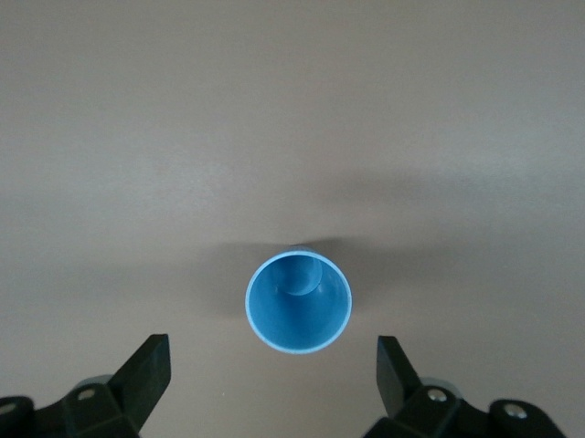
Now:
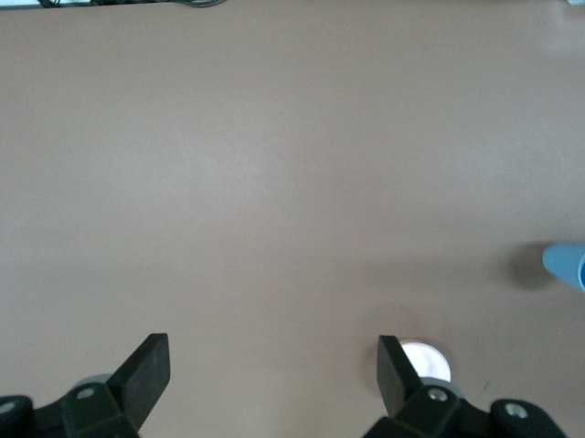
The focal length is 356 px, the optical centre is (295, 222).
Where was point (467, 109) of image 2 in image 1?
[555, 138]
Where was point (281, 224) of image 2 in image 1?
hidden
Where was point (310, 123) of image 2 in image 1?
[301, 160]
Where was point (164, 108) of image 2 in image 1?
[43, 131]
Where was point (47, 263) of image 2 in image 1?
out of view
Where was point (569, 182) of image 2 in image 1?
out of view
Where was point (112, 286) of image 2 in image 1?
out of view
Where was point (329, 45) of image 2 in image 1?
[332, 27]
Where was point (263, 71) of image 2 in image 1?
[219, 70]
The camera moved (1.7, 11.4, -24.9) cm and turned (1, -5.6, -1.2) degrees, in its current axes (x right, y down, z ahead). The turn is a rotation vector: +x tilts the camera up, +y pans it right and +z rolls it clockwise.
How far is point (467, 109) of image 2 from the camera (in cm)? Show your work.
Same point in image 1: (555, 138)
Lens distortion: small
Corrected for the turn = (555, 138) rotated by (-1, 5.6, 1.2) degrees = (613, 144)
Parallax in x = 613 - 467 = 146 px
Pixels from centre = 613 - 295 = 318 px
Depth = (focal length * move right - pixels from centre * move ahead) / parallax = (356 * 1.7 - 318 * (-24.9)) / 146 = (605.2 - (-7918.2)) / 146 = 8523.4 / 146 = 58.4 cm
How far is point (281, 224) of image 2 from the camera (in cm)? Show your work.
Same point in image 1: hidden, so can't triangulate
Depth ~ 62.7 cm
